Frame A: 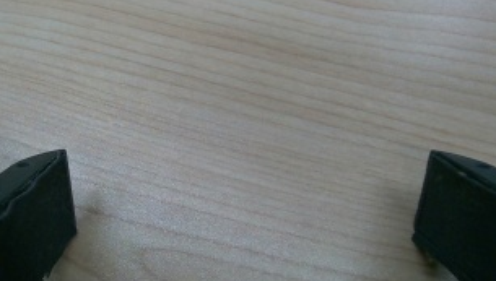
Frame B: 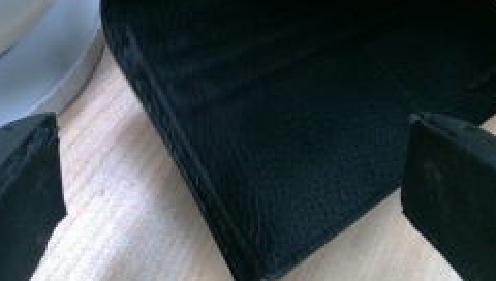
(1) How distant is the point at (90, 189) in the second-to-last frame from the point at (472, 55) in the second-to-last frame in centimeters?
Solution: 13.5 cm
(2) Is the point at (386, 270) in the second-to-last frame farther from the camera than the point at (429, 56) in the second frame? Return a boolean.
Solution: false
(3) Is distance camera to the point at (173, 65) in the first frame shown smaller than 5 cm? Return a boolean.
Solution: false
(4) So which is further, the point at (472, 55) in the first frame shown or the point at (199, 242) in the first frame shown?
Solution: the point at (472, 55) in the first frame shown
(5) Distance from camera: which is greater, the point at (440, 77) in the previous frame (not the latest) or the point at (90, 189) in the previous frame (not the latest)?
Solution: the point at (440, 77) in the previous frame (not the latest)
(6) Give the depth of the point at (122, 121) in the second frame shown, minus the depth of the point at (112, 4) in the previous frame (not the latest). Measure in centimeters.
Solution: 5.3 cm
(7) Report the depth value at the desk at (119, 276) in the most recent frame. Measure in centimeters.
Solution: 15.7 cm
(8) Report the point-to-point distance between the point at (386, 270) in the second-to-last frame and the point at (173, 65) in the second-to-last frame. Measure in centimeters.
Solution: 8.8 cm
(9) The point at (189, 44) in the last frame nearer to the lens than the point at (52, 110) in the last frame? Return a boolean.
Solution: true
